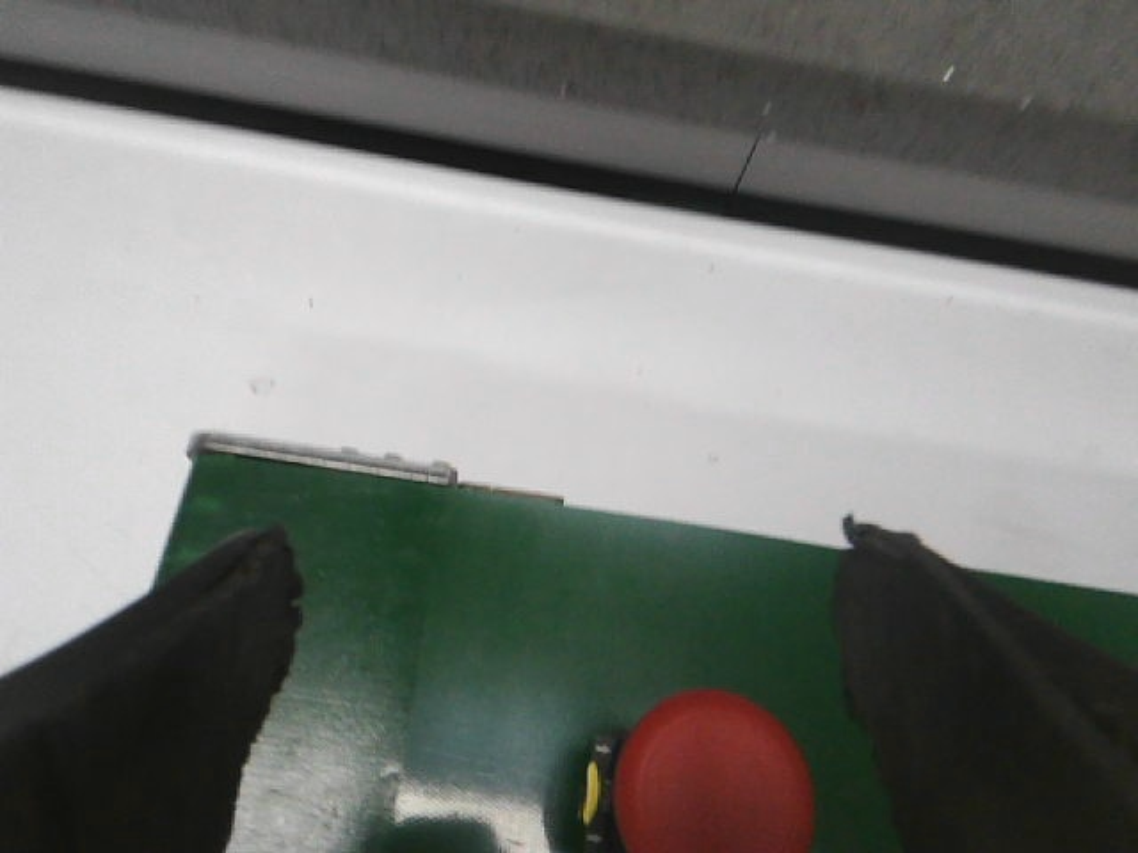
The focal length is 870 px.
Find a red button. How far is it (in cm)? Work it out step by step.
Position in the image: (713, 773)
Endpoints: (616, 771), (808, 771)
Size in the image = 808 − 616 = 192 px
Physical size ≈ 3.8 cm
Distance = focal length × physical size / size in the image = 870 × 3.8 / 192 = 17.2 cm
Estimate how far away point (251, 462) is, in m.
0.254
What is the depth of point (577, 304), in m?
0.369
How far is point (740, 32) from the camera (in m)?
0.311
